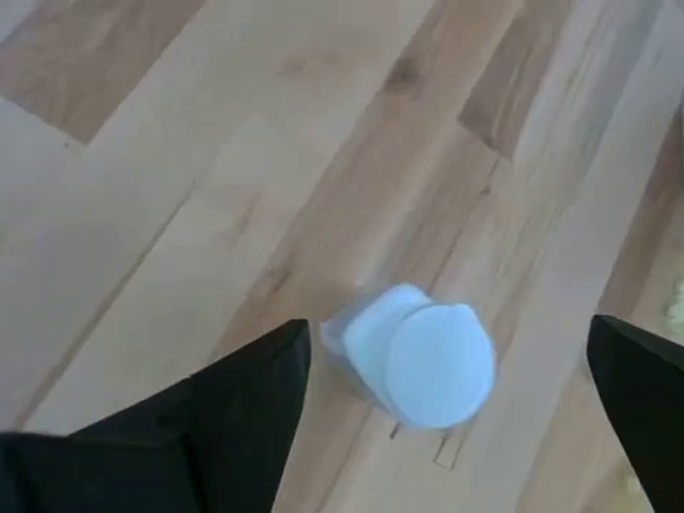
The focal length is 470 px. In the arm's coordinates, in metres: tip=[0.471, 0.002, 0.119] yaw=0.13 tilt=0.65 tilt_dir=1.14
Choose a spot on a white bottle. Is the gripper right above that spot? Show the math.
White bottle: pixel (415, 356)
Where the gripper would land: (395, 341)
Gap right in the picture ≈ 0.006 m
Gap up in the picture ≈ -0.005 m
Picture right, in the arm's axes = (cos(yaw), sin(yaw)) = (cos(0.13), sin(0.13)) = (0.992, 0.130)
Picture up, in the arm's axes = (-sin(yaw), cos(yaw)) = (-0.130, 0.992)
Move = gap right · picture right + gap up · picture up = 0.006 · (0.992, 0.130) + (-0.005) · (-0.130, 0.992) = (0.007, -0.004) m
Goal = tip + move = (0.471, 0.002) + (0.007, -0.004) = (0.478, -0.002) m
Distance to move = √(0.007² + (-0.004)²) = 0.008 m
Lined up (within 0.02 m)? 0.008 < 0.02, so yes
